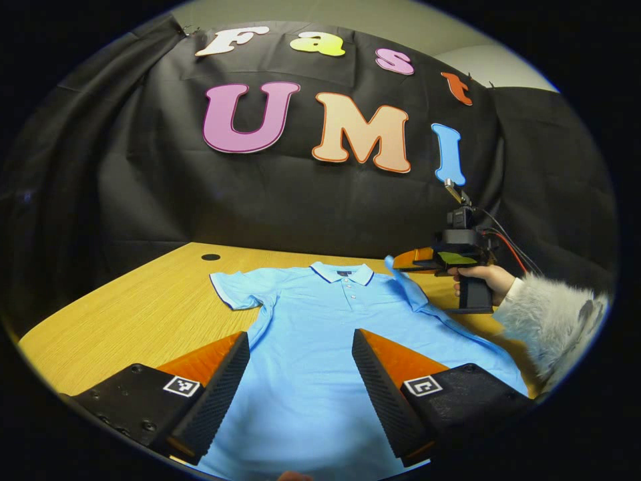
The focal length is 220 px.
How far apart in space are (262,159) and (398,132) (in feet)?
1.51

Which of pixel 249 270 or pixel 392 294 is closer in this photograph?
pixel 392 294

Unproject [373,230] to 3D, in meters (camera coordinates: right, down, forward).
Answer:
(0.170, -0.038, 0.665)

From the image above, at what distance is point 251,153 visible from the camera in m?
0.57

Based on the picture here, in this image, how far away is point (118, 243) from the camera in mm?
521

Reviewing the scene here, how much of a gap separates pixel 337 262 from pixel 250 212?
0.31 metres

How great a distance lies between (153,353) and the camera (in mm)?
158

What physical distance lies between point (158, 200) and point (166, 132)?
0.901 feet

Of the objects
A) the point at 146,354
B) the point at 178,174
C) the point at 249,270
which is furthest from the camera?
the point at 178,174

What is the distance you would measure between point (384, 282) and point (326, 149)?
1.496 ft

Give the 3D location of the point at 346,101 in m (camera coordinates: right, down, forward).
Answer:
(0.097, -0.522, 0.561)

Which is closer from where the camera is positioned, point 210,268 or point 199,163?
point 210,268

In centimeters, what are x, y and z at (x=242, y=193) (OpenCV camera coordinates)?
(-22.9, -16.1, 59.1)

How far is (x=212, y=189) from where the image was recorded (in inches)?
22.59

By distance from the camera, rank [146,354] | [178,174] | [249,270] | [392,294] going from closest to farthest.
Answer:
1. [146,354]
2. [392,294]
3. [249,270]
4. [178,174]

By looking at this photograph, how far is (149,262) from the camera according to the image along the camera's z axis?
1.303 ft

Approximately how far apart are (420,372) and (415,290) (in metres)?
0.31

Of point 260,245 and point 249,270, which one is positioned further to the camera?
point 260,245

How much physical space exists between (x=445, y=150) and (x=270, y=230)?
715mm

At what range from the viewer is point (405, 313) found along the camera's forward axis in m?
0.32

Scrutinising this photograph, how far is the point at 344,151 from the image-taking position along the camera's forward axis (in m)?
0.60

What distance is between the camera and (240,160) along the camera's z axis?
0.57 metres

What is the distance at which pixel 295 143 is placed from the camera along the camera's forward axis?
57.8cm
